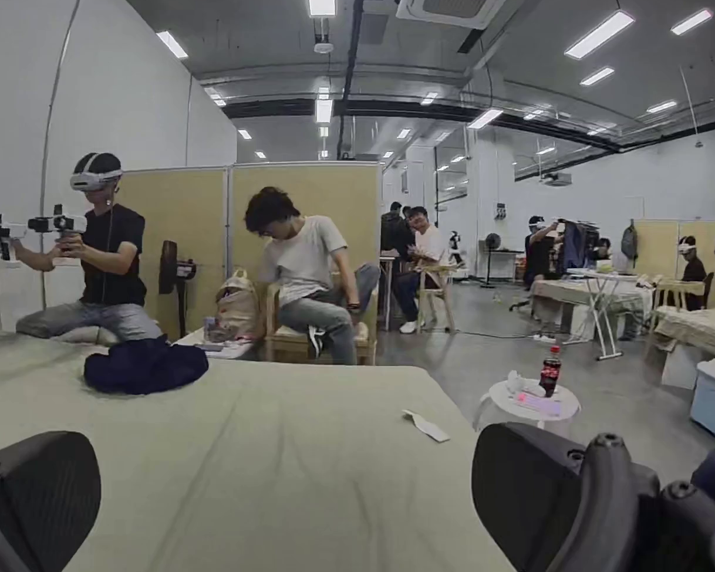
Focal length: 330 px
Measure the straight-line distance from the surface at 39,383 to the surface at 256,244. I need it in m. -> about 1.57 m
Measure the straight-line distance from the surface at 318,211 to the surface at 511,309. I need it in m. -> about 3.79 m
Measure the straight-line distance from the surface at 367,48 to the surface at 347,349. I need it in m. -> about 7.42 m
